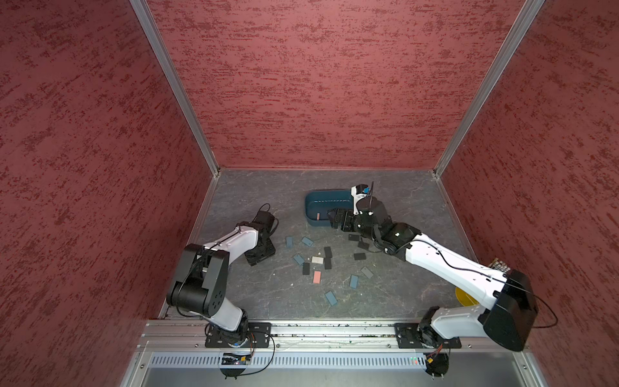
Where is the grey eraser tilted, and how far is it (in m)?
(364, 270), 0.891 m
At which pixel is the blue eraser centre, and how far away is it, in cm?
(299, 259), 91.7 cm
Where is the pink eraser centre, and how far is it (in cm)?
(317, 274), 88.1 cm
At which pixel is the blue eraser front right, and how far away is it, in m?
(354, 279), 0.866 m
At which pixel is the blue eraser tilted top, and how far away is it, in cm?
(306, 241), 96.9 cm
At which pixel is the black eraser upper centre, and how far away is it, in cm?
(327, 250), 94.8 cm
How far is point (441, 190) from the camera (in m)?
1.22
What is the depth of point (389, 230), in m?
0.60
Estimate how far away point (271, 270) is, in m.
0.89
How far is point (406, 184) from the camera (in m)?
1.18
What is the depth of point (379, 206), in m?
0.58
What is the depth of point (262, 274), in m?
0.89
